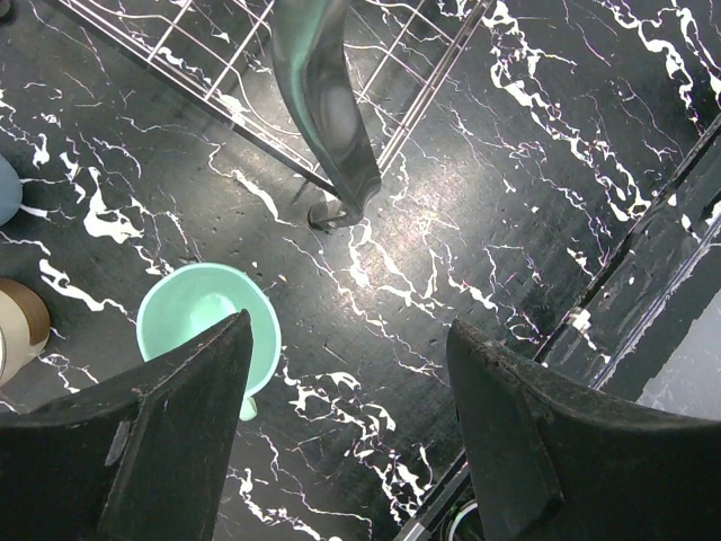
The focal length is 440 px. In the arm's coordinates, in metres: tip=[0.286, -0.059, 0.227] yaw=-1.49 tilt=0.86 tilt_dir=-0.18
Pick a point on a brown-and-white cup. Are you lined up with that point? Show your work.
Brown-and-white cup: at (24, 310)
Spot straight below the gripper: (275, 284)
Gap right in the image ~ -0.160 m
Gap up in the image ~ -0.011 m
Image right, in the arm's axes = (cos(yaw), sin(yaw)) = (cos(-1.49), sin(-1.49)) = (0.081, -0.997)
Image up, in the arm's axes = (-sin(yaw), cos(yaw)) = (0.997, 0.081)
Move = gap right * image right + gap up * image up = -0.160 * (0.081, -0.997) + (-0.011) * (0.997, 0.081) = (-0.024, 0.159) m
Goal = tip + move = (0.286, -0.059) + (-0.024, 0.159) = (0.262, 0.100) m
Length of the move = sqrt((-0.024)**2 + 0.159**2) = 0.161 m
Lined up (within 0.02 m)? 0.161 >= 0.02, so no
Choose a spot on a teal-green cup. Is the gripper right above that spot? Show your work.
Teal-green cup: at (201, 293)
Spot straight below the gripper: (275, 284)
Gap right in the image ~ -0.057 m
Gap up in the image ~ -0.005 m
Image right, in the arm's axes = (cos(yaw), sin(yaw)) = (cos(-1.49), sin(-1.49)) = (0.081, -0.997)
Image up, in the arm's axes = (-sin(yaw), cos(yaw)) = (0.997, 0.081)
Move = gap right * image right + gap up * image up = -0.057 * (0.081, -0.997) + (-0.005) * (0.997, 0.081) = (-0.010, 0.056) m
Goal = tip + move = (0.286, -0.059) + (-0.010, 0.056) = (0.276, -0.003) m
Length of the move = sqrt((-0.010)**2 + 0.056**2) = 0.057 m
Lined up (within 0.02 m)? 0.057 >= 0.02, so no
